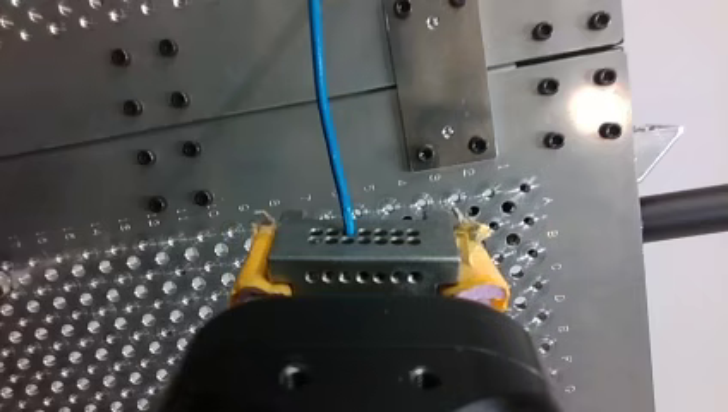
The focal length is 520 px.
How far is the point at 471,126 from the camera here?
30.1cm

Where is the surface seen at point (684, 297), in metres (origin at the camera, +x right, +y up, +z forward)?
(0.217, -0.053, 0.355)

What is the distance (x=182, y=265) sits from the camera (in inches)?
13.22

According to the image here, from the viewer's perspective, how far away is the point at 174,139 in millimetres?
323

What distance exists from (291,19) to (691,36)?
0.799 ft

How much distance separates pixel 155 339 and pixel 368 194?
0.569ft

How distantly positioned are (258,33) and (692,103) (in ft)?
0.896

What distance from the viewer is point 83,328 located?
35.1cm

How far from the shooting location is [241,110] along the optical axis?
1.050 feet

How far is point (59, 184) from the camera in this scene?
0.336m

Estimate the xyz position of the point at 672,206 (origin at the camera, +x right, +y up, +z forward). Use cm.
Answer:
(19.6, 0.9, 33.3)

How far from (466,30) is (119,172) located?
9.12 inches

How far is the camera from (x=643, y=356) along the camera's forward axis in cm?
32.7

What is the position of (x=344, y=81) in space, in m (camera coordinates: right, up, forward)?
(-0.013, 0.084, 0.313)

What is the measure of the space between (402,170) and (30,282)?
0.261 meters

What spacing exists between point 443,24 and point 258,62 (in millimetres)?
114

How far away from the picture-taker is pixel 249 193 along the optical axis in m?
0.324

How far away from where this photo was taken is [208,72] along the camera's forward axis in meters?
0.320
